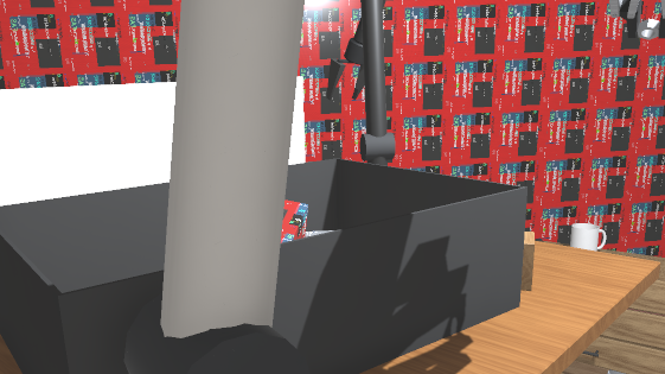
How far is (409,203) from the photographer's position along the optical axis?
0.970 m

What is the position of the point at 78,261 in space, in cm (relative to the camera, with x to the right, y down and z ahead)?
(-36.5, 10.7, 82.5)

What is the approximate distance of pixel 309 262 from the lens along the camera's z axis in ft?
1.915

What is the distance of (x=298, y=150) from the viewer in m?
1.511

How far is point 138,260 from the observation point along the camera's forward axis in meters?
0.881

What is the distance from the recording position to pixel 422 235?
2.242ft

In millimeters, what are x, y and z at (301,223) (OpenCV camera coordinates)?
(-41, 49, 775)

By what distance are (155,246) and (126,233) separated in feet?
0.173

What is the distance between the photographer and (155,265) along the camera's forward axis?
90.1 cm

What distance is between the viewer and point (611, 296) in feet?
2.846

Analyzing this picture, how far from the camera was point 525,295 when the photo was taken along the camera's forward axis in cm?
87.6

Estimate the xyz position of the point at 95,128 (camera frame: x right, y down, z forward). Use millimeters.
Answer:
(-443, -108, 1090)

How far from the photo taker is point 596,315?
31.55 inches
